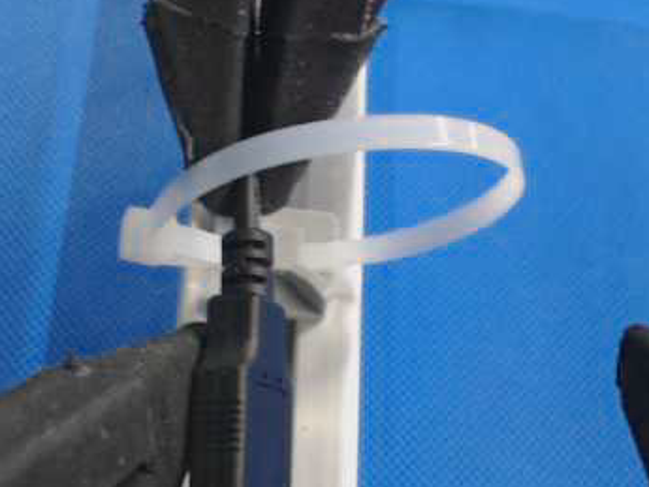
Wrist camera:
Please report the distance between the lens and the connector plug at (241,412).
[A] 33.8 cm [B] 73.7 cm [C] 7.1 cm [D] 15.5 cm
D
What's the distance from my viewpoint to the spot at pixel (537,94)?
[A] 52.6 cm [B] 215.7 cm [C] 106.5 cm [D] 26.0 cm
D
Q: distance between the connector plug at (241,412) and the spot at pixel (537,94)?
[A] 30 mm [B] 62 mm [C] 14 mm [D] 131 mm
D
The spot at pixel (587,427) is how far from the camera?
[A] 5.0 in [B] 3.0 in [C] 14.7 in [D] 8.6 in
D
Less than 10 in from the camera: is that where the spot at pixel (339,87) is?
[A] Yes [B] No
A
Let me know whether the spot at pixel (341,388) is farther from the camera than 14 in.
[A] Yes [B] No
B
